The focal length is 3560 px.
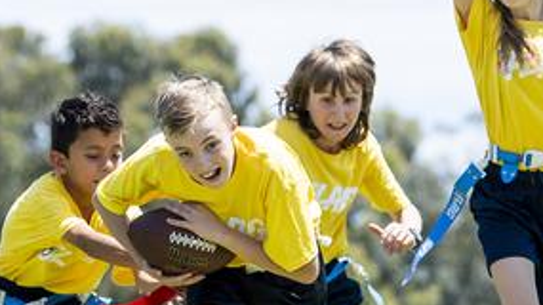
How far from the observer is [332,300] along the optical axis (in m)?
18.3

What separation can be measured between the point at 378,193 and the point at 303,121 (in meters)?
0.69

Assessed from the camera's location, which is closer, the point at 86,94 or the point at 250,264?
the point at 250,264

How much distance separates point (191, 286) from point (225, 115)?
1050 mm

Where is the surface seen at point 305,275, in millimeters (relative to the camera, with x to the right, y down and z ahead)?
(156, 559, 16219)

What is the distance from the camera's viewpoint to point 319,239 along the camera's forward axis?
57.0 ft

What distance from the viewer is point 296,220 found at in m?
15.9

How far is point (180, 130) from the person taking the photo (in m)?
15.4

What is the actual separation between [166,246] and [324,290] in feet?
5.04

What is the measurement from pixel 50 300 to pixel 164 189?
9.37 ft

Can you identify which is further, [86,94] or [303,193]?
[86,94]

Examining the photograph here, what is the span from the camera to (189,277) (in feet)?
52.7

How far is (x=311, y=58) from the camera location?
17890mm

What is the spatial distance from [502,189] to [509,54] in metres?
0.69

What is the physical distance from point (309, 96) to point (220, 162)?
2458 millimetres

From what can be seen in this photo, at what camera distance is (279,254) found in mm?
15879

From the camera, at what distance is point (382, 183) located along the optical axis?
18610 mm

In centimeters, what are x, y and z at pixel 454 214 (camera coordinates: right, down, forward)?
(90, 31, 1760)

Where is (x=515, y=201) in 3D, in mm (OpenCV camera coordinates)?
(1150, 229, 16822)

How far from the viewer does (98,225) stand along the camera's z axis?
60.3 feet
